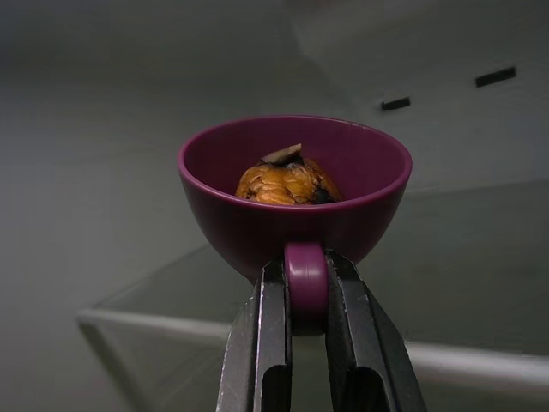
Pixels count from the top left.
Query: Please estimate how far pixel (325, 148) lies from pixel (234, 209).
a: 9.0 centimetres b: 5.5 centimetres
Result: a
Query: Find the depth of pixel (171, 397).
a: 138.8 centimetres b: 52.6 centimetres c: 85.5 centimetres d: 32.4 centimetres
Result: d
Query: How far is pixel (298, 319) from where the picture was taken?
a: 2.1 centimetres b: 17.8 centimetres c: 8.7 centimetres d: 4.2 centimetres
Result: c
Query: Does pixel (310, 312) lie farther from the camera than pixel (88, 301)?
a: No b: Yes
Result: a
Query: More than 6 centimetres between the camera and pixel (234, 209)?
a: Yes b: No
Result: a
